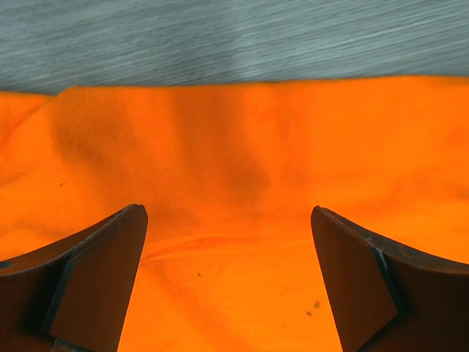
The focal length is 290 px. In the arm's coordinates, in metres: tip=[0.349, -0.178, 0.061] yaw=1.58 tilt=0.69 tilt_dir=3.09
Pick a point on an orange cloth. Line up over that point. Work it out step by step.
Orange cloth: pixel (229, 165)
Going straight down, the gripper lands at: (226, 192)
Gap right in the image ≈ 0.002 m
Gap up in the image ≈ 0.018 m
Image right, in the arm's axes = (cos(yaw), sin(yaw)) = (cos(1.58), sin(1.58)) = (-0.009, 1.000)
Image up, in the arm's axes = (-sin(yaw), cos(yaw)) = (-1.000, -0.009)
Move = gap right × image right + gap up × image up = 0.002 × (-0.009, 1.000) + 0.018 × (-1.000, -0.009) = (-0.018, 0.002) m
Target = tip + move = (0.349, -0.178) + (-0.018, 0.002) = (0.331, -0.176) m
Distance to move = √((-0.018)² + 0.002²) = 0.018 m
Lined up before moving (within 0.02 m)? 0.018 < 0.02, so yes
